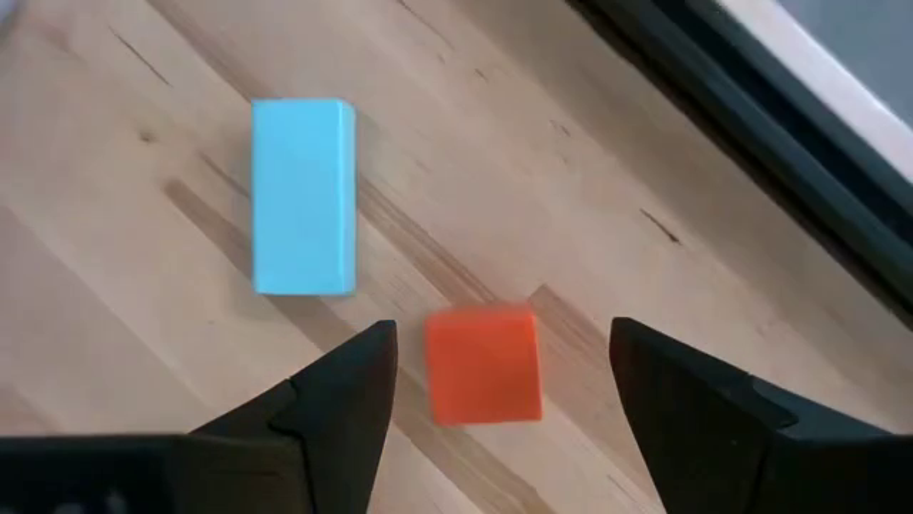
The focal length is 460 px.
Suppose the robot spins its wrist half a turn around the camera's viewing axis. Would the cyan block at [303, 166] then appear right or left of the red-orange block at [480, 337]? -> right
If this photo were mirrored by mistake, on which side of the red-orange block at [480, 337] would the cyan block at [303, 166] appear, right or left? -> right
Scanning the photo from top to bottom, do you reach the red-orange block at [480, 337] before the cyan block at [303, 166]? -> no
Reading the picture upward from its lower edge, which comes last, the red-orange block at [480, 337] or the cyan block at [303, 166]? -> the cyan block
